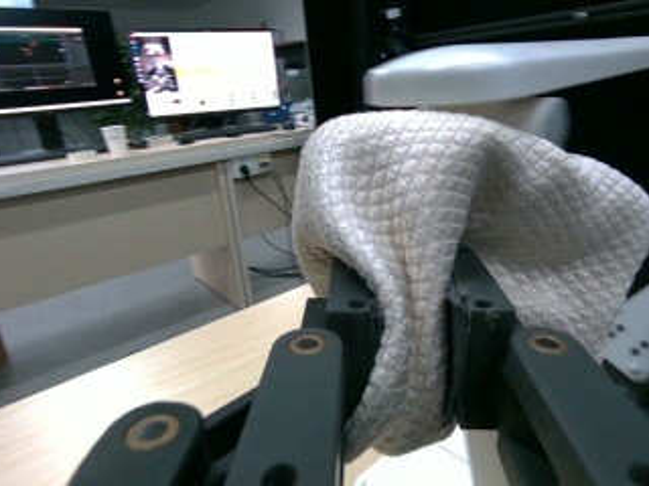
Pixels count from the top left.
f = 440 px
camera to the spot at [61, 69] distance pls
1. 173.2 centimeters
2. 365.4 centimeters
1

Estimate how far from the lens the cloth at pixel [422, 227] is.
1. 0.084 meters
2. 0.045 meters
1

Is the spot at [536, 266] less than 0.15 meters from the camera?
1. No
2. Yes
2

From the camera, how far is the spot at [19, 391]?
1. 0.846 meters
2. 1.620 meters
2

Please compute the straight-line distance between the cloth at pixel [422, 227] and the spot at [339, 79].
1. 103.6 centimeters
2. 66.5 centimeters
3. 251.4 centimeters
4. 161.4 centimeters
4

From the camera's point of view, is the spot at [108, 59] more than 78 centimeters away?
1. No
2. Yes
2

